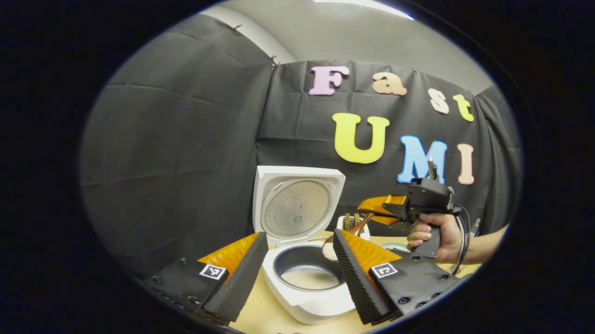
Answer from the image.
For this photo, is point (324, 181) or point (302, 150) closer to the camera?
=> Point (324, 181).
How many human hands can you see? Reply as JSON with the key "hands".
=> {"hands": 1}
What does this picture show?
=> A fisheye view past two gripper fingers shows an open white rice cooker on a table, a hand holding another gripper on the right, and colourful letters spelling "Fast UMI" on a black curtain behind.
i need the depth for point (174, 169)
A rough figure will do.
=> 499 mm.
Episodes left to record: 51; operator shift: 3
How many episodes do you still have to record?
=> There are 51 episodes left to record.
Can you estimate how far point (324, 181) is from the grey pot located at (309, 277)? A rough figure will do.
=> 365 mm.
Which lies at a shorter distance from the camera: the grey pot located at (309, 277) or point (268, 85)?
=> The grey pot located at (309, 277).
